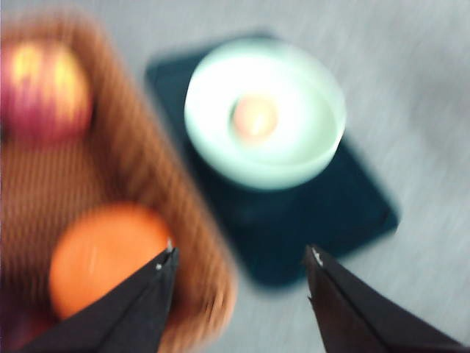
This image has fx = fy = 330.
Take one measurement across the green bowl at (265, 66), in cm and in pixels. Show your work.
Real size ~ 13.7 cm
Edges: (192, 78), (336, 150)
Size in pixels = sqrt((336 - 192)**2 + (150 - 78)**2) = 161 px
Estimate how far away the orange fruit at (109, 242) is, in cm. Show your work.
Real size ~ 8.5 cm
Edges: (49, 289), (152, 211)
Size in pixels = sqrt((152 - 49)**2 + (289 - 211)**2) = 129 px
Distance from the camera = focal length * real size / size in pixels = 330 * 8.5 / 129 = 21.7 cm
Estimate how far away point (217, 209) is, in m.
0.303
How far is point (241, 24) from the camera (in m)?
0.404
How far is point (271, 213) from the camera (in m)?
0.310
